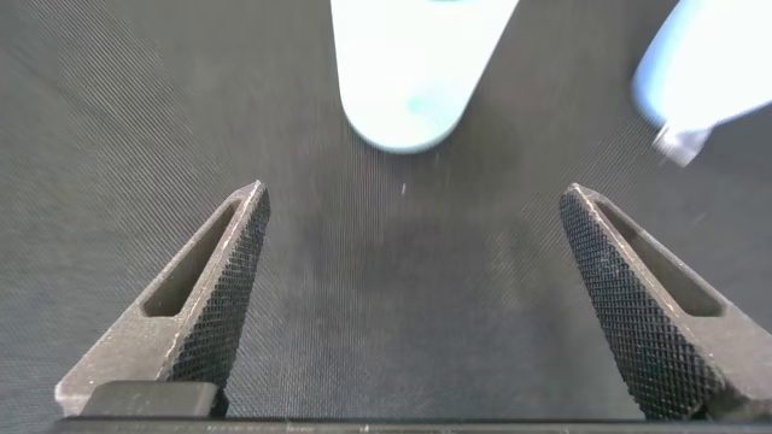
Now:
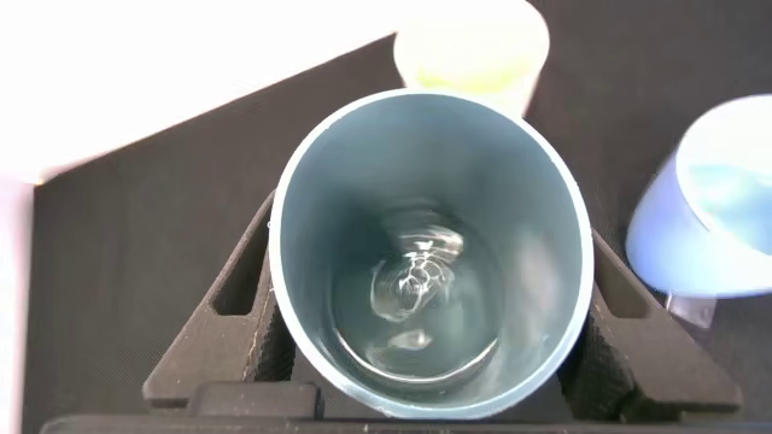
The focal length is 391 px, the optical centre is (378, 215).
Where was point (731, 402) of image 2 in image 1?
on the gripper
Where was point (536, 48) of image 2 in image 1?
out of view
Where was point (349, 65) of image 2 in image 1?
out of view
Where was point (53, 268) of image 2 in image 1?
out of view
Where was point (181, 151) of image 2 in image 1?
out of view
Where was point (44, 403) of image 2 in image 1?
out of view
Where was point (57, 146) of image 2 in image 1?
out of view
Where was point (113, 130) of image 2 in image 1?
out of view
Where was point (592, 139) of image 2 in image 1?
out of view
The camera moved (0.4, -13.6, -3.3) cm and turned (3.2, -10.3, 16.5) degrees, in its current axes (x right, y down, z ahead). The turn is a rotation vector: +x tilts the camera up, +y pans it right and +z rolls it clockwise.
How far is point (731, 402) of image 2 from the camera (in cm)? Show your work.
In image 1: it moves with the camera, so can't triangulate
Estimated depth ≈ 6.4 cm
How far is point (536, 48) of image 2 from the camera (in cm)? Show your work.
In image 1: out of view, so can't triangulate
Estimated depth ≈ 20.5 cm
